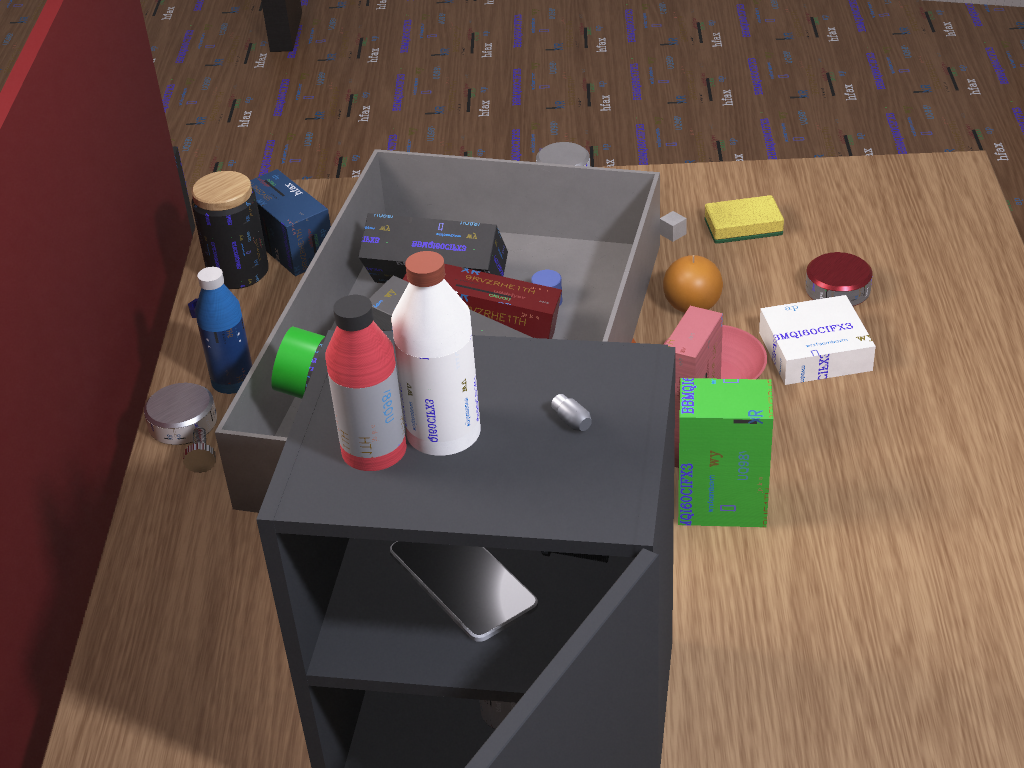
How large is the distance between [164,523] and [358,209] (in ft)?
1.788

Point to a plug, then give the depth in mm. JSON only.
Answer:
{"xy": [571, 412], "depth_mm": 1337}

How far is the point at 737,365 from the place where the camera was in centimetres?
200.7

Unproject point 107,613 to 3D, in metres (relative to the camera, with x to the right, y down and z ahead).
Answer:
(-0.441, 0.250, 1.753)

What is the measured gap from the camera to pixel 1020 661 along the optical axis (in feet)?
5.351

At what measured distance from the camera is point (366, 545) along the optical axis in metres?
1.524

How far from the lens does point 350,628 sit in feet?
4.740

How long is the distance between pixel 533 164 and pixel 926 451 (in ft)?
2.178

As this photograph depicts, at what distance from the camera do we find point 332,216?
2.327 m

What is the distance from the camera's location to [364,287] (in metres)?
2.184

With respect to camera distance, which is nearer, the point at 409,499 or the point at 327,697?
the point at 409,499

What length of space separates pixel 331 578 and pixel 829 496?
0.637m

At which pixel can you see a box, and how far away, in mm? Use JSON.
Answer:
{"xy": [816, 339], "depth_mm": 1983}

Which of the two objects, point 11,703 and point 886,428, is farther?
point 886,428

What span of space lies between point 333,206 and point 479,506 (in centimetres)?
114.7

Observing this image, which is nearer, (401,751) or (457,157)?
(401,751)

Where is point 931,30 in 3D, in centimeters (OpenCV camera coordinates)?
(114.2, -96.3, 437.9)

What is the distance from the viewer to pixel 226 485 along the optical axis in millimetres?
1900

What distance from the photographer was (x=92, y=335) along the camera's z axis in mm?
1964
